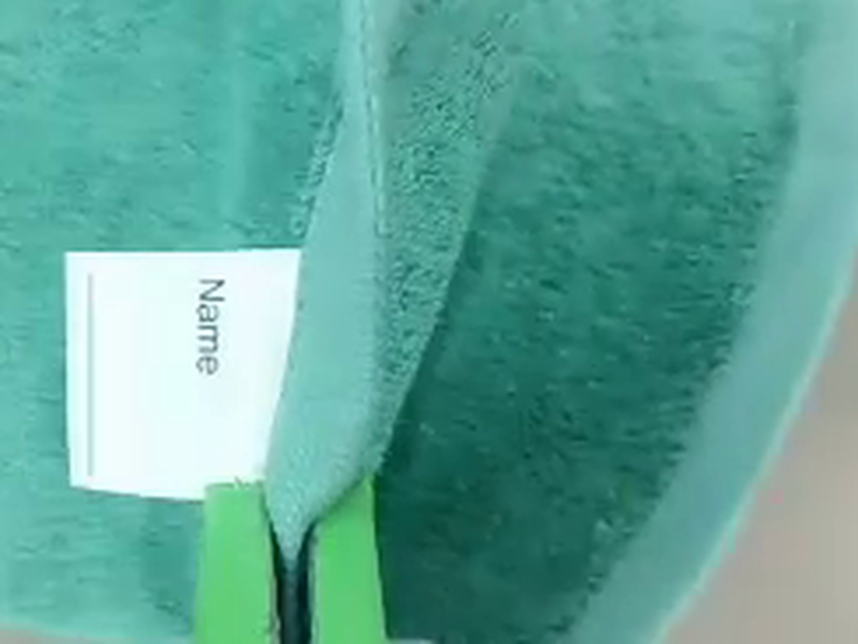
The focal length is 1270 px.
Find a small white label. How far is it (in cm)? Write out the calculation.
Pixel: (176, 337)
Edges: (183, 253), (183, 498)
Size in the image = 498 - 253 = 245 px
True size ≈ 2.9 cm
Distance from the camera = focal length × true size / size in the image = 1270 × 2.9 / 245 = 15.0 cm
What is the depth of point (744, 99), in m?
0.262
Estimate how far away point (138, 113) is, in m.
0.261
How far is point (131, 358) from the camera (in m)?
0.147
